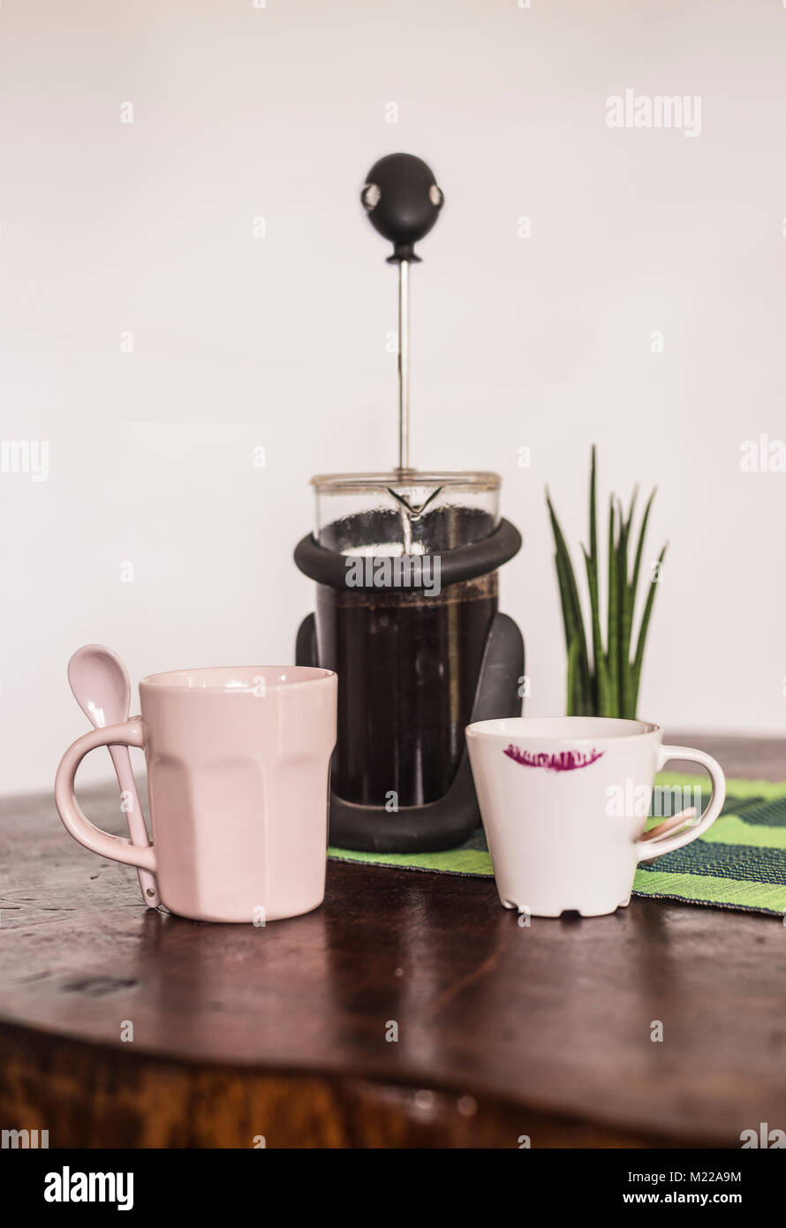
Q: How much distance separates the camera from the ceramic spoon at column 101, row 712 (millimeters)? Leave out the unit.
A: 652
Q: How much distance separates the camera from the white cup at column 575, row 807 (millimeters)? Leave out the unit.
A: 594
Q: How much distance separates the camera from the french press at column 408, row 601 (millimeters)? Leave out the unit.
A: 706
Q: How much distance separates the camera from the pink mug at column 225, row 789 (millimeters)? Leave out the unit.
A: 598
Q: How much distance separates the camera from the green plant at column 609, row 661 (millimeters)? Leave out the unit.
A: 770
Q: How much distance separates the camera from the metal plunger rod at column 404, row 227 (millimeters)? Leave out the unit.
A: 751
